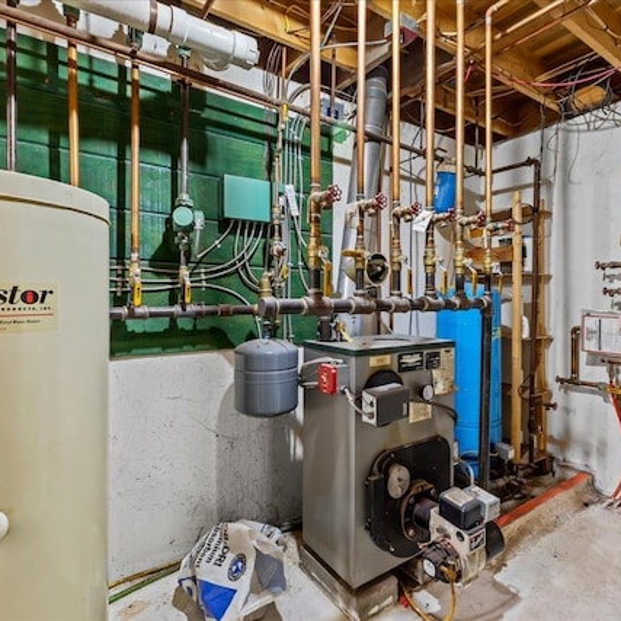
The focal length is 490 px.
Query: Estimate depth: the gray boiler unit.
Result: About 5.6 ft
